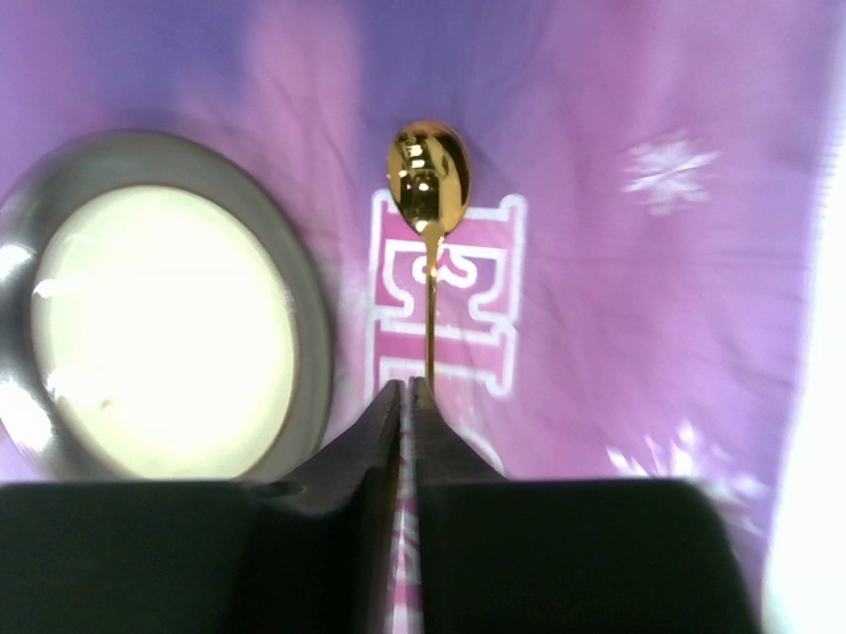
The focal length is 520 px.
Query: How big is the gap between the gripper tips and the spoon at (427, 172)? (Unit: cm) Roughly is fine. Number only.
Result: 14
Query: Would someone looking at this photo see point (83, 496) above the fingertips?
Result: no
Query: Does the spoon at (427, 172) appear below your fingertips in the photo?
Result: no
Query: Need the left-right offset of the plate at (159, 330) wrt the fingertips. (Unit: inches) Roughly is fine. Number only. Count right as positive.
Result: -6
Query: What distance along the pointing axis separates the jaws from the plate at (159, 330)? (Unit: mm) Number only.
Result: 116
